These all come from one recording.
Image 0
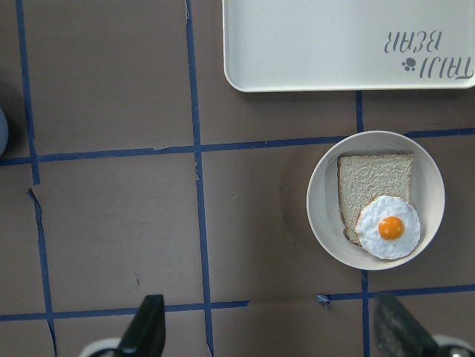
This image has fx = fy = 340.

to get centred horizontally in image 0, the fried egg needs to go left.
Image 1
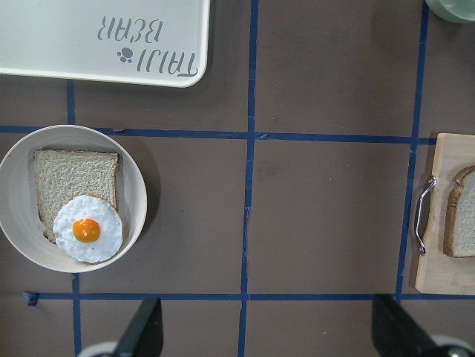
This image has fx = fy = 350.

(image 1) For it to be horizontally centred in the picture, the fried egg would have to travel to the right.
